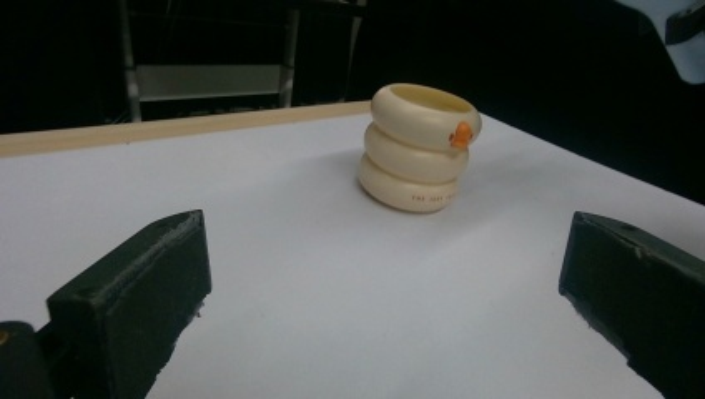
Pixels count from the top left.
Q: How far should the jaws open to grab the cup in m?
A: 0.096
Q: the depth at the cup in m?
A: 0.310
